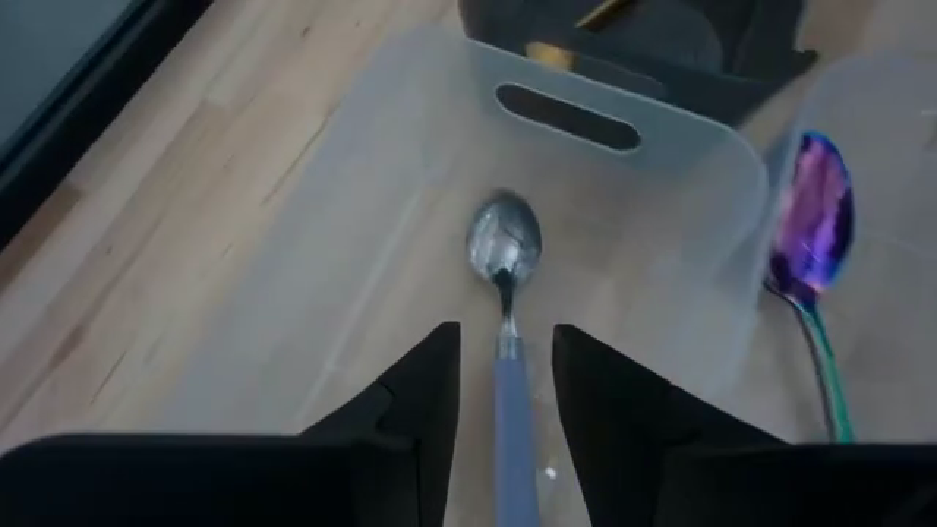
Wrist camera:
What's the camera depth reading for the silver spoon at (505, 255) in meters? about 0.219 meters
